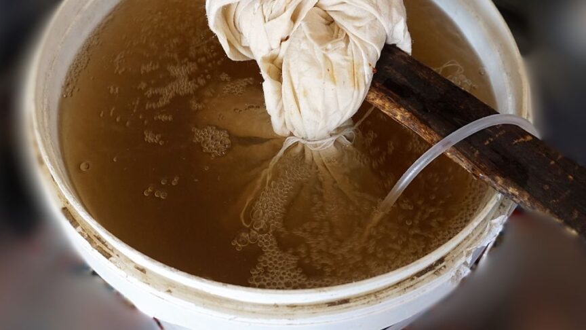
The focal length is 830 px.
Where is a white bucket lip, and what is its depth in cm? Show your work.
Location: (243, 290)
Endpoints: (91, 227), (511, 39)
Size in the image = √((511 - 91)² + (227 - 39)²) = 460 px
Actual size ≈ 29.0 cm
Distance from the camera = focal length · actual size / size in the image = 830 · 29.0 / 460 = 52.3 cm
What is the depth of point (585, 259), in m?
0.694
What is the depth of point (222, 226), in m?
0.608
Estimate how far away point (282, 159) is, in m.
0.638
